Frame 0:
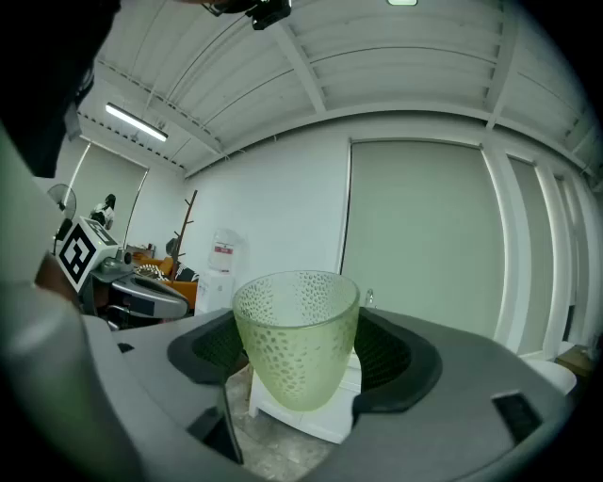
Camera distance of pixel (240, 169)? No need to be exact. ~1.9 m.
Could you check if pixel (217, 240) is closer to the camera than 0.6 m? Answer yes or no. No.
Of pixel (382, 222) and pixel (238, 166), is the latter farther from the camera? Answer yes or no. Yes.
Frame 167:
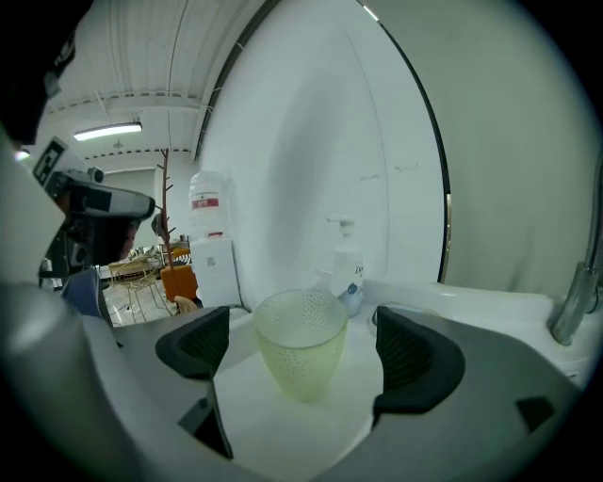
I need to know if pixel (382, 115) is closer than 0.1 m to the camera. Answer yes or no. No.
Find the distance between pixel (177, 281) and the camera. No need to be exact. ~1.2 m.
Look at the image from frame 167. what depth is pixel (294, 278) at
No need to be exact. ~0.5 m.
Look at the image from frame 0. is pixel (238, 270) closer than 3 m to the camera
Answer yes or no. Yes.
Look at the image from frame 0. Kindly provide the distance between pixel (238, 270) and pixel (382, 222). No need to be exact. ~1.5 m.
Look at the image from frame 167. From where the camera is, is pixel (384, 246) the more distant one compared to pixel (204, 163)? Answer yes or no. No.
